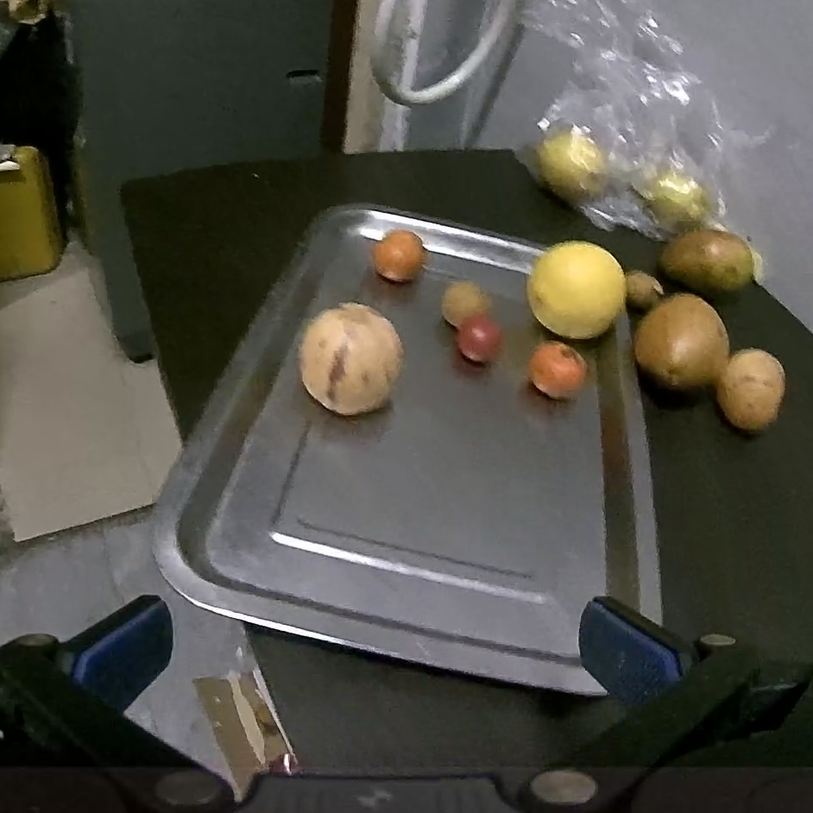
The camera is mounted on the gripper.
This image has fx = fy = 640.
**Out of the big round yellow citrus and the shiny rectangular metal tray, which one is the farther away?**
the big round yellow citrus

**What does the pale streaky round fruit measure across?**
around 47 mm

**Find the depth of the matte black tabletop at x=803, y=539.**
around 291 mm

